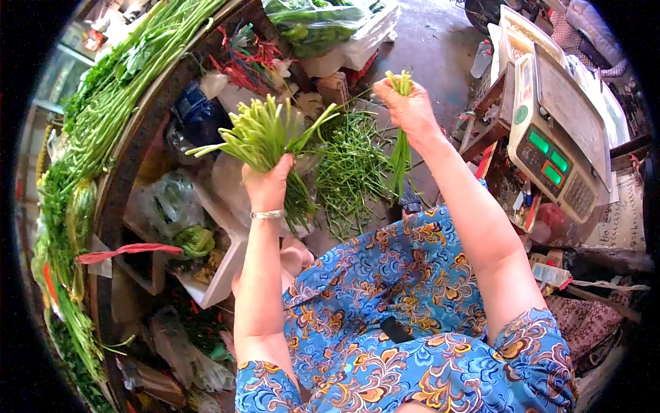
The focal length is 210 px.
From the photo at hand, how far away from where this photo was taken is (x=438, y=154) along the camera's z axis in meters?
0.260

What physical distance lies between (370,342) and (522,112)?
53.2cm

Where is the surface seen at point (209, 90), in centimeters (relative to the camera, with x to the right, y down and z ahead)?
(-26.6, -24.0, 32.9)

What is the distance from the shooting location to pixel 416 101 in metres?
0.256

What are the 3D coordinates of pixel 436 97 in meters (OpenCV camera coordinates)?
(0.497, -0.554, 0.882)

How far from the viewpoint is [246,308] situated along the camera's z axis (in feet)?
0.894

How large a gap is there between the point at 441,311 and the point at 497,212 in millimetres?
209

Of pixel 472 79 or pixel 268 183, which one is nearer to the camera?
pixel 268 183

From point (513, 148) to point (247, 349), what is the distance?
21.72 inches

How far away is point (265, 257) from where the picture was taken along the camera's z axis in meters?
0.295

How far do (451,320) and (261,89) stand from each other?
0.670 m

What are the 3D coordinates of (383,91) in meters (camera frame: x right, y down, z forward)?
(0.069, -0.175, 0.282)

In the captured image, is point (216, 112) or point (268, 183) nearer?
point (268, 183)

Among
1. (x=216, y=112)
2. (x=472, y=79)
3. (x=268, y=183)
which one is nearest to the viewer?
(x=268, y=183)

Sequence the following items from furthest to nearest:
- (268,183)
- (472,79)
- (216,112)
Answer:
(472,79), (216,112), (268,183)

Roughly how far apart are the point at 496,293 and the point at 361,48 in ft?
2.793

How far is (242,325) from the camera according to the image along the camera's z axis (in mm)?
266

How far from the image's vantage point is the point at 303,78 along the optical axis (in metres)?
0.650

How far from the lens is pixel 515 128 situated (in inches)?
10.90

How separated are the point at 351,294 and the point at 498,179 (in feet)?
1.779

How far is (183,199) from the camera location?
0.589 m

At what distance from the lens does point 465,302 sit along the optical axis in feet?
0.985
